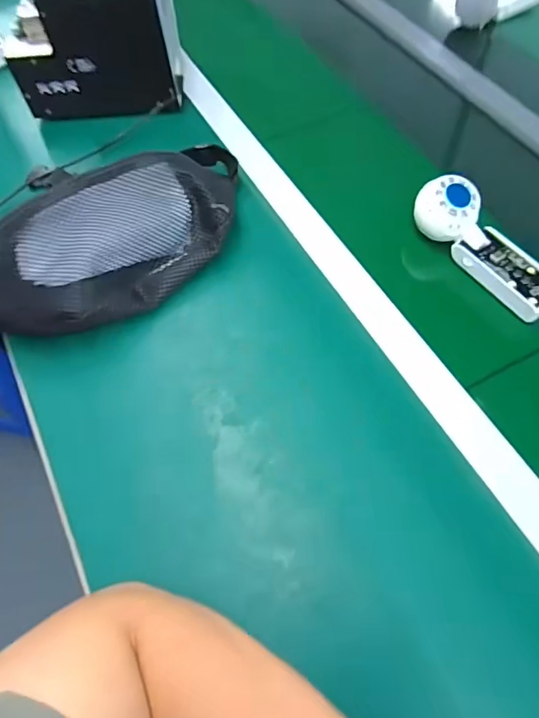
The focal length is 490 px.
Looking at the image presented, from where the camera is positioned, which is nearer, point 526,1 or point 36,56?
point 36,56

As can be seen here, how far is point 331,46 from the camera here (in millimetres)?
880

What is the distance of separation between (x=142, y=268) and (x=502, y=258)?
34.8 centimetres

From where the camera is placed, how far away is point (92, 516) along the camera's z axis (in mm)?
377

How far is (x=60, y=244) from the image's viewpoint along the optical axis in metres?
0.430

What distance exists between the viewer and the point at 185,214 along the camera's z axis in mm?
478

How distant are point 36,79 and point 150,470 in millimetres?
479

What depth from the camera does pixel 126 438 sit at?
0.404m

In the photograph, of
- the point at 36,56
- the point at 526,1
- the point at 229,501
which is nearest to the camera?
the point at 229,501

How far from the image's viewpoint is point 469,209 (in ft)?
1.548

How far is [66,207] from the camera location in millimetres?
437

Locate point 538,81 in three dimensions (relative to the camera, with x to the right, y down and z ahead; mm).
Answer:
(488, -502, 854)

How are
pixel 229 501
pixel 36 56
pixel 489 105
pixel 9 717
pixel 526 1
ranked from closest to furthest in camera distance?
pixel 9 717 < pixel 229 501 < pixel 36 56 < pixel 489 105 < pixel 526 1

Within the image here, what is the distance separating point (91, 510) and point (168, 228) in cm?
26.2

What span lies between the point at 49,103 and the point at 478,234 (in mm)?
519

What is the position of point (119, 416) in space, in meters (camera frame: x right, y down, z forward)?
(-0.124, 0.047, 0.411)

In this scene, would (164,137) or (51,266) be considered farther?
(164,137)

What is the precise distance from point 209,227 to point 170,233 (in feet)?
0.124

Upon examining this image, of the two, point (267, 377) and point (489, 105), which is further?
point (489, 105)

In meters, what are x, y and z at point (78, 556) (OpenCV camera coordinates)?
(-0.139, 0.145, 0.362)

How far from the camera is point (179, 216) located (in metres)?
0.476

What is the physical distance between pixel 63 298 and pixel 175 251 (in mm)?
112

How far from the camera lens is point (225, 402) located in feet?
1.378
